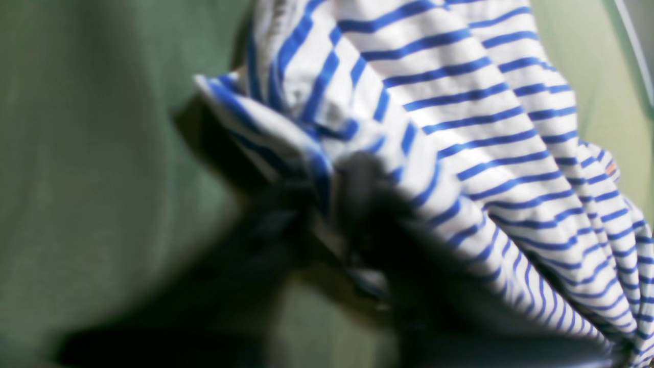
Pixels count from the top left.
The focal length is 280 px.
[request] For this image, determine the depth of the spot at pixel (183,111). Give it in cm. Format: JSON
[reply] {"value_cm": 11.6}
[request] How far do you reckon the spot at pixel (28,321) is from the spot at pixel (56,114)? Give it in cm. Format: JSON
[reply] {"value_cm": 7.2}
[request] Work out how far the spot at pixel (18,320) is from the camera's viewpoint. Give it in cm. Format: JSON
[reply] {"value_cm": 9.1}
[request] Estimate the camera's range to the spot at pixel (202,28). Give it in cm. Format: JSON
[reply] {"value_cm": 11.8}
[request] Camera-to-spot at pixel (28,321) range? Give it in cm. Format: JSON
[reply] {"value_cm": 9.2}
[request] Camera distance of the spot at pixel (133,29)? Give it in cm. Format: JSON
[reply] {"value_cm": 10.7}
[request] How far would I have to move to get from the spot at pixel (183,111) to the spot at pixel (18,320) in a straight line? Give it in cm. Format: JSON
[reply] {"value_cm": 9.2}
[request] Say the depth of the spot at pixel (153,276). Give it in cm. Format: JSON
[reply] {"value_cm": 11.1}
